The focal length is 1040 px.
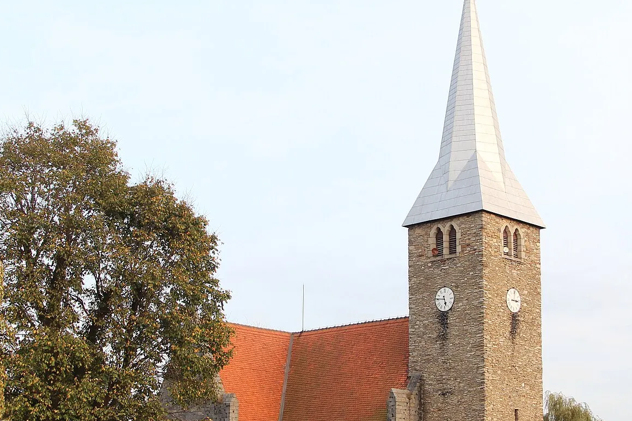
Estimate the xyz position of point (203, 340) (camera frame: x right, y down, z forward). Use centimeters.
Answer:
(-358, 418, 3329)

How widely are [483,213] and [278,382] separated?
40.7ft

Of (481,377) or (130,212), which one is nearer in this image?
(130,212)

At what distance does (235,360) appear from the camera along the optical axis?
46.1 meters

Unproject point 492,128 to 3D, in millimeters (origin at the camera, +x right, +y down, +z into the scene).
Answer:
(7817, -3615, 45570)

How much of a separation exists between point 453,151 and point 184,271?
52.9ft

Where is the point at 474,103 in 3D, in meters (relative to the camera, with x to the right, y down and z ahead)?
(7.05, -4.78, 45.96)

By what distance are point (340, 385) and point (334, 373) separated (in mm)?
944

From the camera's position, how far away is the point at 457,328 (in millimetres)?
41077

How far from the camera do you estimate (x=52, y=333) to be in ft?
101

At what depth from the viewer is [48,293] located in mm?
31784

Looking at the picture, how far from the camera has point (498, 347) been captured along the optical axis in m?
40.7

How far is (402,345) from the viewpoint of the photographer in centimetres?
4380

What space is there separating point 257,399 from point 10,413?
16.7 meters

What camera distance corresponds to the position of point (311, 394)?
147 feet

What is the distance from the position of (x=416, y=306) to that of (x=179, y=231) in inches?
508

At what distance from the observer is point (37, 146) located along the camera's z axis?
32.8 metres

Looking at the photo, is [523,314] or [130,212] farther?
[523,314]

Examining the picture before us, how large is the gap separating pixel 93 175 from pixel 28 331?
17.9ft

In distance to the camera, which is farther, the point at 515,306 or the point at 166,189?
the point at 515,306

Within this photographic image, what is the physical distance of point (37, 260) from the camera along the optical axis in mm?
32051
